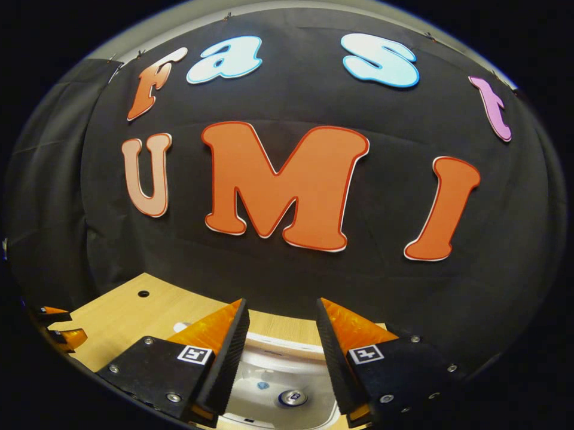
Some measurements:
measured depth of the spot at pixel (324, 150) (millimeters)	324
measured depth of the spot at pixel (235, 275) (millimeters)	479
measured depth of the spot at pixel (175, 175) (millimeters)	418
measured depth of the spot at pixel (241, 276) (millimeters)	476
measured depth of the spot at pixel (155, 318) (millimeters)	426
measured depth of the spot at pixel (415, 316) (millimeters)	425
